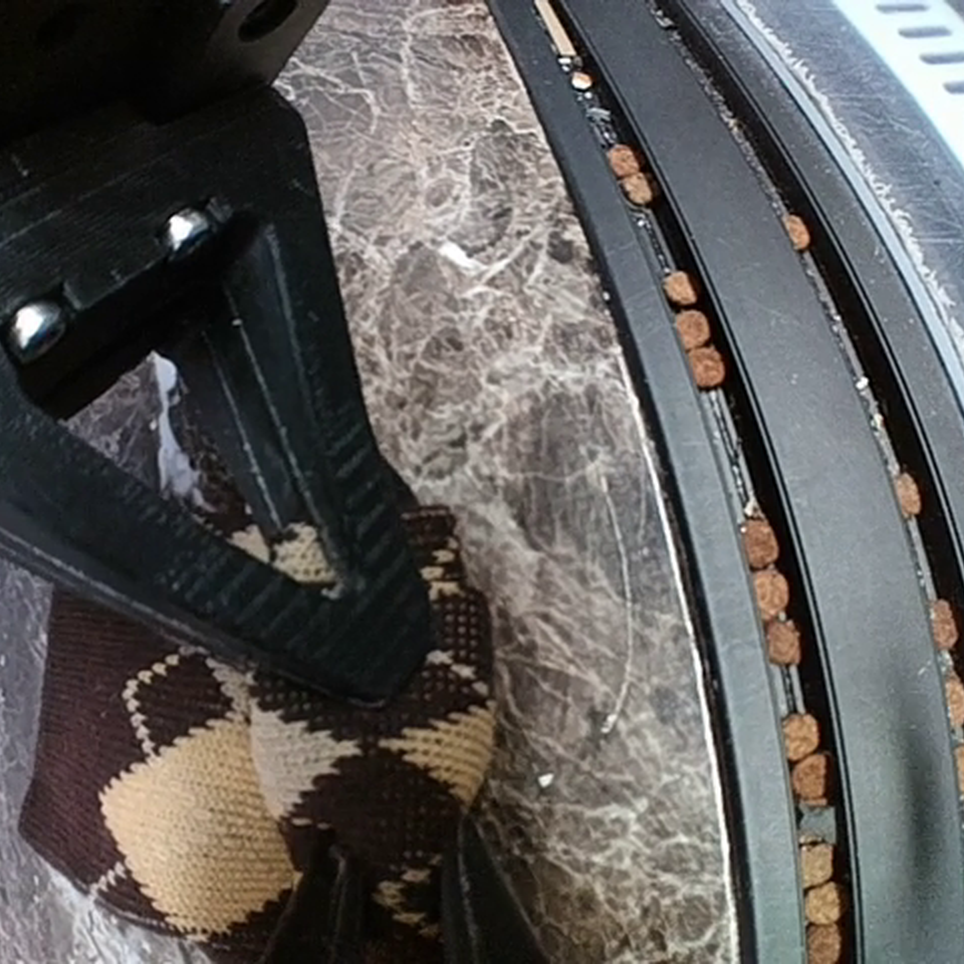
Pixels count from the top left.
Seen from the wrist camera, the black edge rail at column 758, row 792 is offset from the fingertips by 5.5 cm right.
The gripper's vertical error to the black edge rail at column 758, row 792, expressed in its own frame, is 0.4 cm up.
